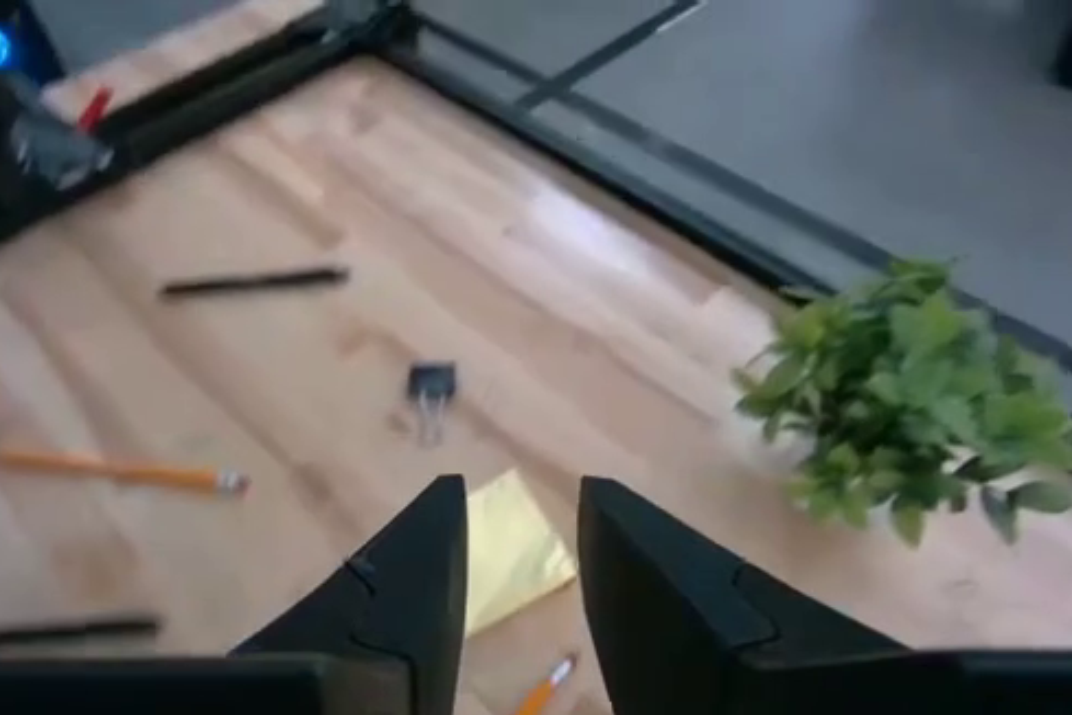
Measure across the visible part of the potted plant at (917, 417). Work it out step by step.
Physical size ≈ 12.4 cm
Edge pixels: (792, 496), (1024, 350)
Size in pixels = √((1024 - 792)² + (496 - 350)²) = 274 px
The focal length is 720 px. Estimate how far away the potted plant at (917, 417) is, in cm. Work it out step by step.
Distance from the camera = focal length · physical size / size in pixels = 720 · 12.4 / 274 = 32.6 cm
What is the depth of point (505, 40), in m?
2.316
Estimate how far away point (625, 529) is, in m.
0.086
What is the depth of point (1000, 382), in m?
0.322
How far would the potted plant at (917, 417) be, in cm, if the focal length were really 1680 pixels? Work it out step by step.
Distance from the camera = focal length · physical size / size in pixels = 1680 · 12.4 / 274 = 76.0 cm
